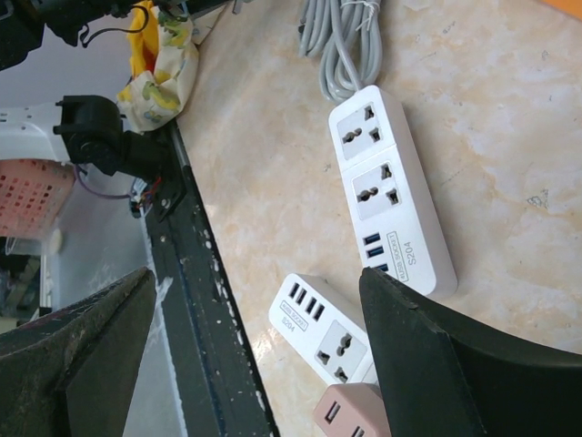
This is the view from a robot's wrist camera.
Prompt: how much left or right till im lined up with the white power strip at <399, 237>
(A) left 0.089 m (B) right 0.089 m
Response: B

Prompt: What forward advance puts the fingertips level with the white power strip at <399, 237>?
(A) 0.050 m (B) 0.077 m (C) 0.120 m
Response: B

